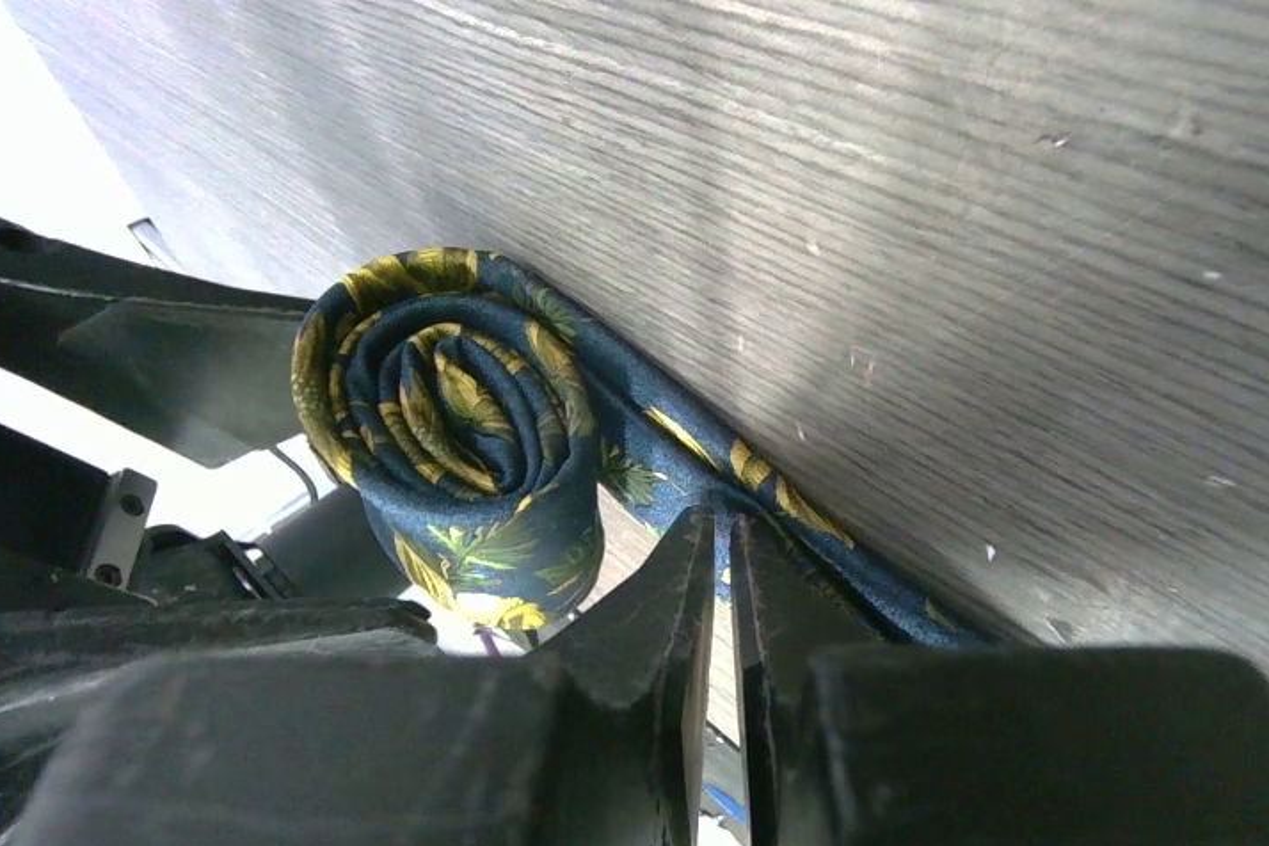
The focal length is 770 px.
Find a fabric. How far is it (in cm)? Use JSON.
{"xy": [480, 404], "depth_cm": 14.2}
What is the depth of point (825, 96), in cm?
8.3
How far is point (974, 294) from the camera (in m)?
0.085
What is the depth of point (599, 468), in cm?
14.8
